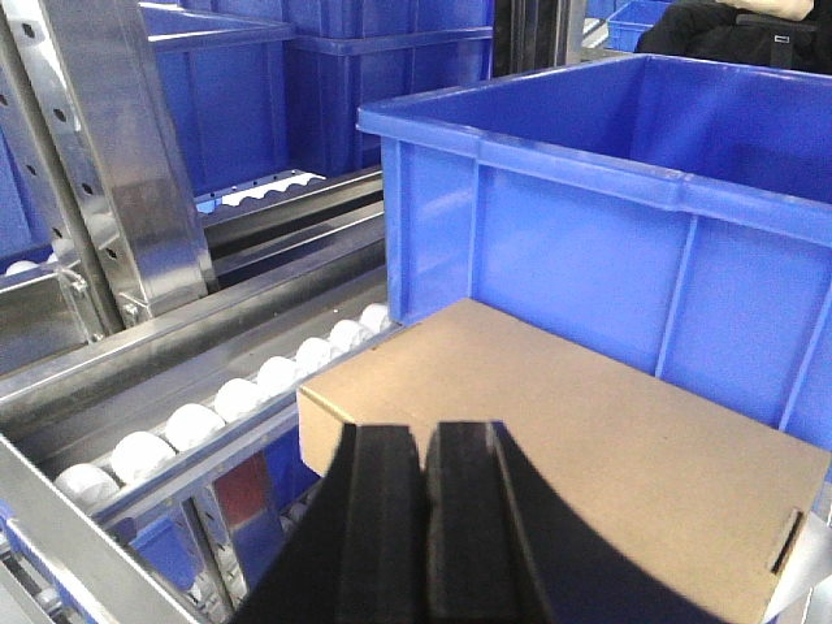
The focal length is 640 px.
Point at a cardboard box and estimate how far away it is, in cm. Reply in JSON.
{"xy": [697, 490], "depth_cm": 29.3}
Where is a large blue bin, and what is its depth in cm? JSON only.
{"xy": [221, 61], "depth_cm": 72.2}
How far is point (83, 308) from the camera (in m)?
0.519
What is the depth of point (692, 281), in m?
0.345
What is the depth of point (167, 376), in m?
0.453
